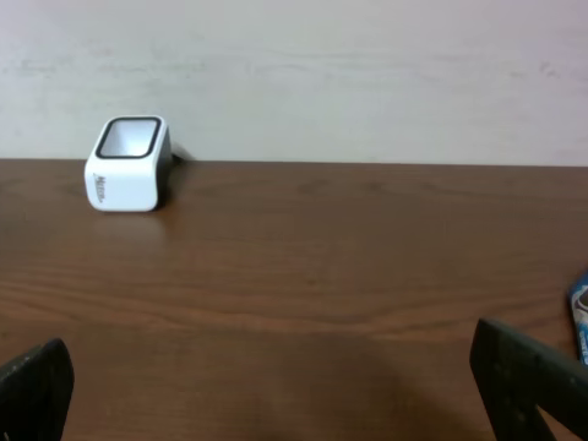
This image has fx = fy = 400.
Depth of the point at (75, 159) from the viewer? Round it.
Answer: 63 centimetres
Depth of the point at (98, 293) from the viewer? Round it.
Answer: 36 centimetres
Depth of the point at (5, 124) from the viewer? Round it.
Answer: 60 centimetres
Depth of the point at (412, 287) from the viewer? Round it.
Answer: 38 centimetres
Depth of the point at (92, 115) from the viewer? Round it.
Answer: 59 centimetres
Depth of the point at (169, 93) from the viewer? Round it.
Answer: 57 centimetres
